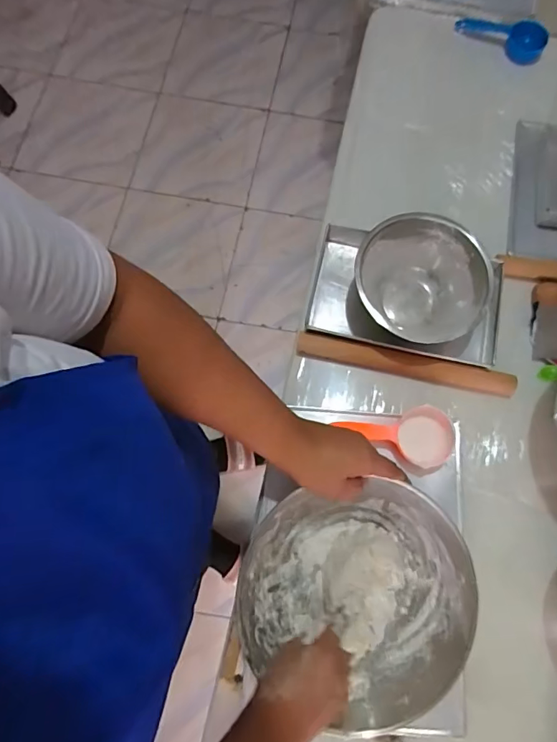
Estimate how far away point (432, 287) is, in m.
0.557
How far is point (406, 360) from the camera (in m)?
0.601
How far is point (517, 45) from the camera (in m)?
0.765
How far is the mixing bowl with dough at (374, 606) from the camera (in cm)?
49.4
